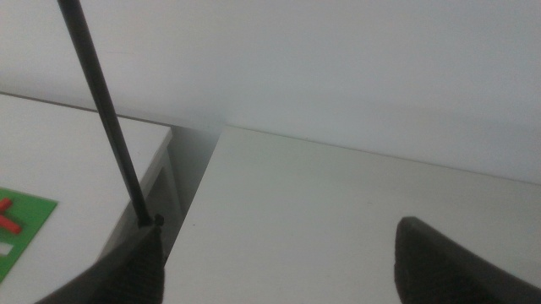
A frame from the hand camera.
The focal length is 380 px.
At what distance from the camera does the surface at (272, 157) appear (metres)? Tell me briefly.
That's 0.700 meters.
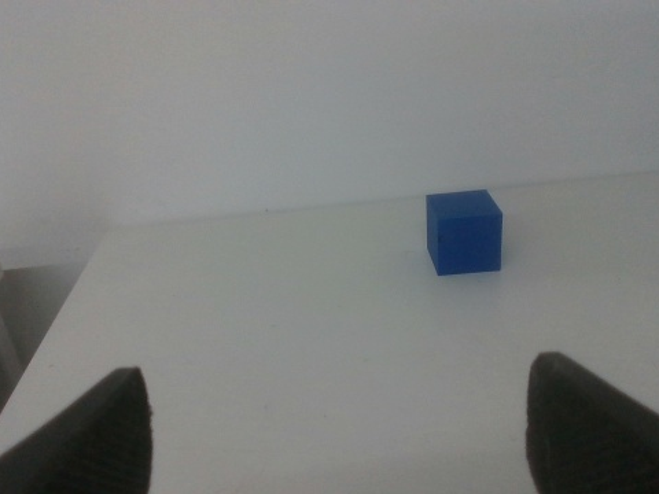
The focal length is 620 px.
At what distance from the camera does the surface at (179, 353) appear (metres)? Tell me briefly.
That's 0.434 meters.
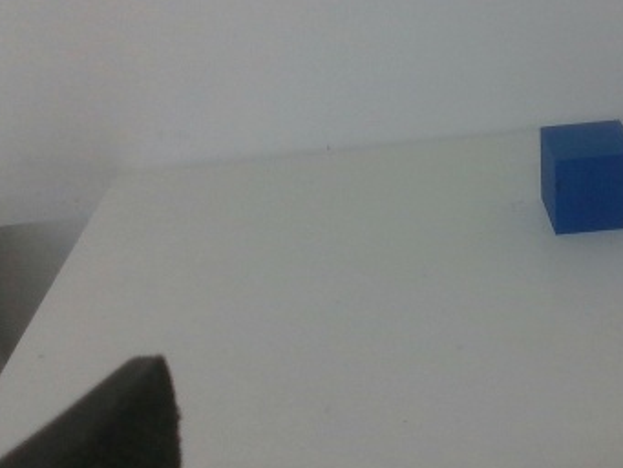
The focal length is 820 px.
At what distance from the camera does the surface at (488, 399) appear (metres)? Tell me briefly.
That's 0.369 meters.
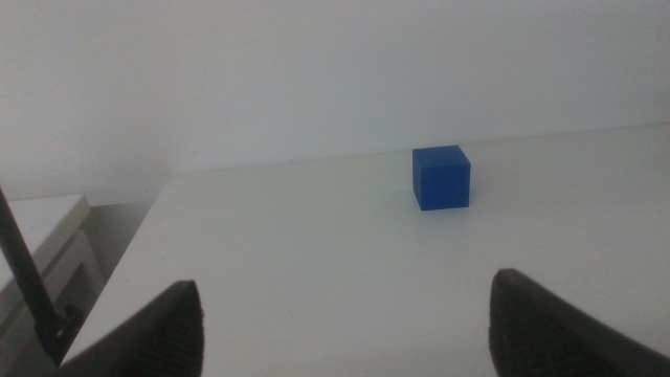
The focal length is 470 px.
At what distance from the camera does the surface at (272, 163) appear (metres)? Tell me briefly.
That's 0.641 meters.
